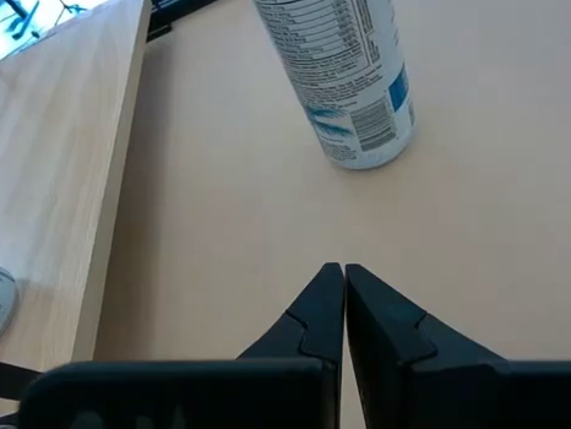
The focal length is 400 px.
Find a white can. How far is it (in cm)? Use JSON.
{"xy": [330, 23], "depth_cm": 16.7}
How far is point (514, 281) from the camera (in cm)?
16.8
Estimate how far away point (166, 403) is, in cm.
3.6
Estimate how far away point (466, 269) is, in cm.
17.9
